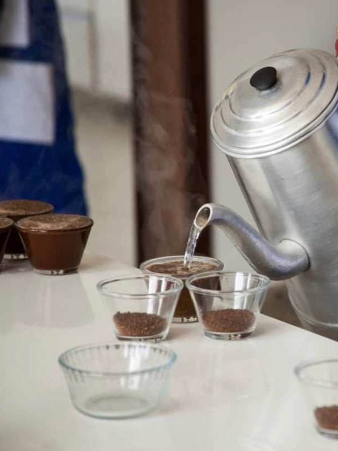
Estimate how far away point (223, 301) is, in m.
1.758
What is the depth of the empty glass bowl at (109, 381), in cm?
156.4
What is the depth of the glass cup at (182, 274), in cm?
186.3
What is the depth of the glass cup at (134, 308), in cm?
174.5
